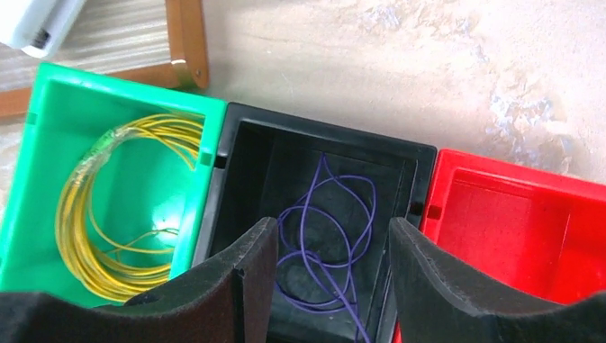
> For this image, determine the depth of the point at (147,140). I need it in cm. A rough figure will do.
approximately 32 cm
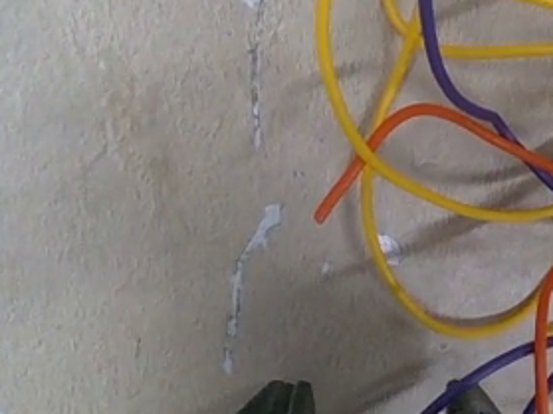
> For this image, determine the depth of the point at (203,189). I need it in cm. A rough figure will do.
approximately 14 cm
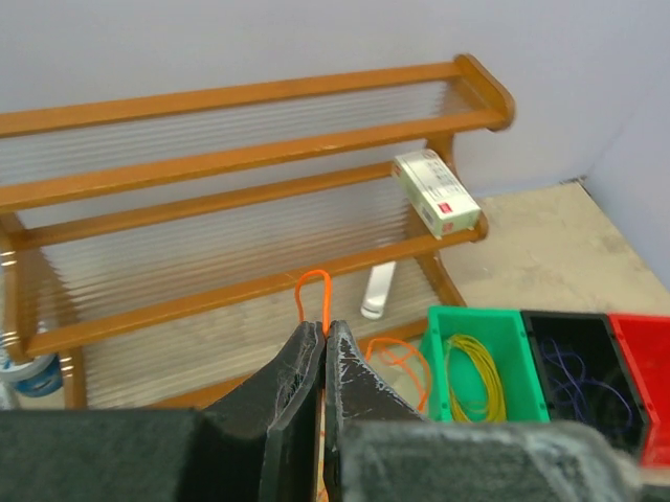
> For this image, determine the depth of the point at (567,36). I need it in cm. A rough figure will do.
approximately 58 cm
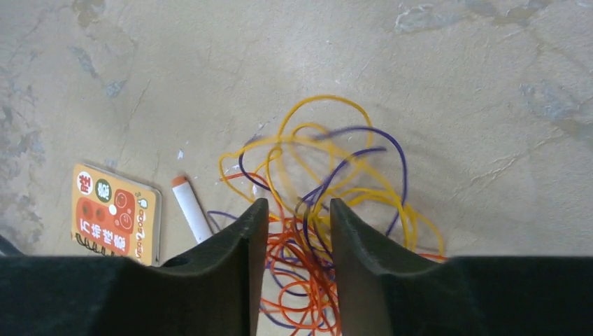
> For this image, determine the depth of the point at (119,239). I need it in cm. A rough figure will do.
approximately 28 cm
